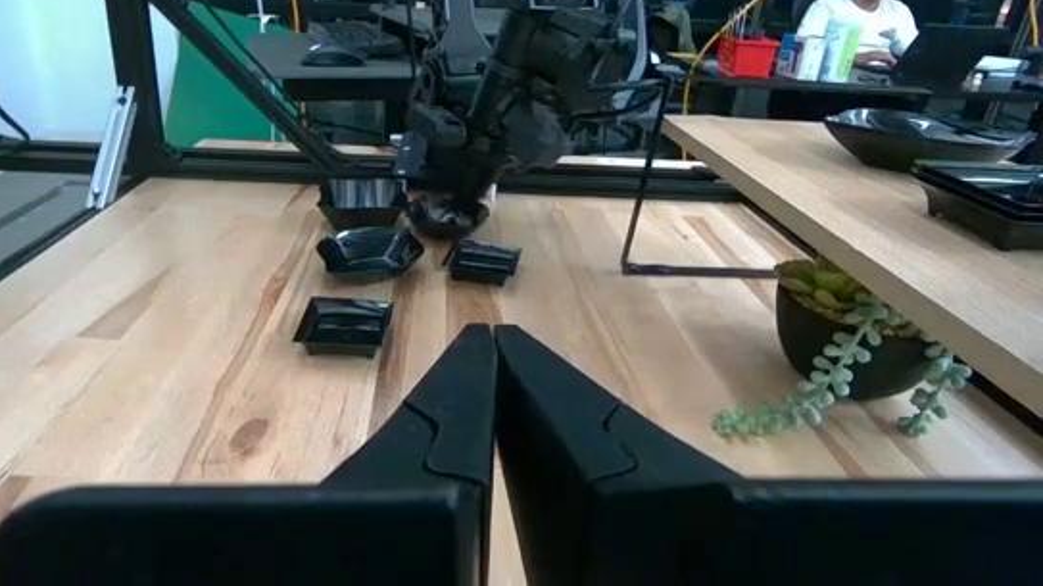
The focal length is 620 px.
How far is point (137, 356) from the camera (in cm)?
40.5
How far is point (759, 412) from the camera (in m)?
0.375
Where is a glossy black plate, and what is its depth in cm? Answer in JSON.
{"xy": [365, 256], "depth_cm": 51.0}
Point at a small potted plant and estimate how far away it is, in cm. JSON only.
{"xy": [861, 354], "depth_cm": 35.3}
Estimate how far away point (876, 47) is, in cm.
256.4
